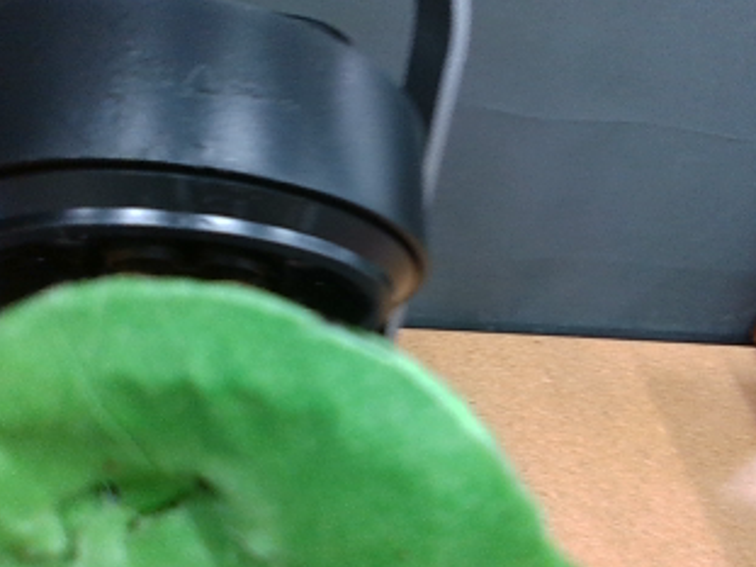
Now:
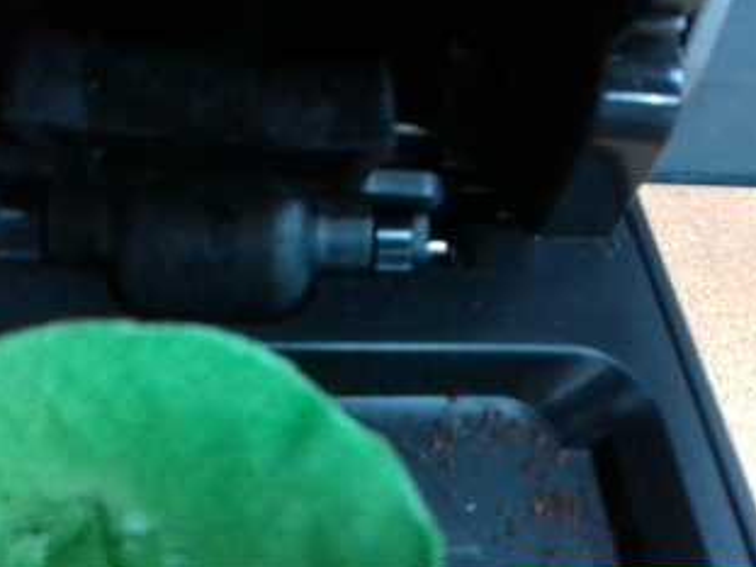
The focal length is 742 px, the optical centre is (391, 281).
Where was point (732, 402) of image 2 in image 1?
[566, 514]
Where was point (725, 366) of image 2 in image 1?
[563, 484]
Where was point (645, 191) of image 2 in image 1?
[509, 339]
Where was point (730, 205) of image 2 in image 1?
[575, 352]
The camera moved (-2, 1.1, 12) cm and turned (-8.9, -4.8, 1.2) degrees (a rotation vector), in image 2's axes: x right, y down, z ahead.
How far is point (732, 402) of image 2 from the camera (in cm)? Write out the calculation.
Match in image 1: (566, 514)
Lens distortion: small
With the camera's turn undone = (566, 514) rotated by (8.9, 4.8, -1.2) degrees = (629, 392)
Parallax in x = 629 − 732 = -103 px
Pixels from centre = 629 − 391 = 238 px
Depth = (focal length × move right − pixels from centre × move ahead) ÷ parallax = (742 × (-2) − 238 × 12) ÷ (-103) = (-1484 − 2856) ÷ (-103) = -4340 ÷ (-103) = 42.1 cm
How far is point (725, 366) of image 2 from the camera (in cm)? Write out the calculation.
Match in image 1: (563, 484)
Lens distortion: small
With the camera's turn undone = (563, 484) rotated by (8.9, 4.8, -1.2) degrees = (627, 363)
Parallax in x = 627 − 725 = -98 px
Pixels from centre = 627 − 391 = 236 px
Depth = (focal length × move right − pixels from centre × move ahead) ÷ parallax = (742 × (-2) − 236 × 12) ÷ (-98) = (-1484 − 2832) ÷ (-98) = -4316 ÷ (-98) = 44.0 cm
